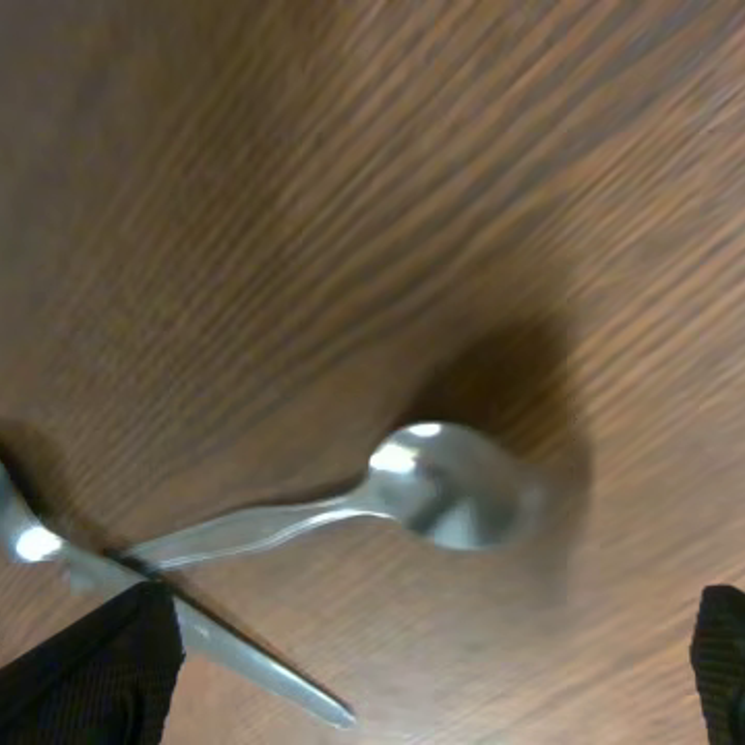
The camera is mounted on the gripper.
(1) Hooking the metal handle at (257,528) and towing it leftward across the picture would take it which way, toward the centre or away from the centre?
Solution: away from the centre
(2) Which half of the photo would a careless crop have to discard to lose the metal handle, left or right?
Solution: left
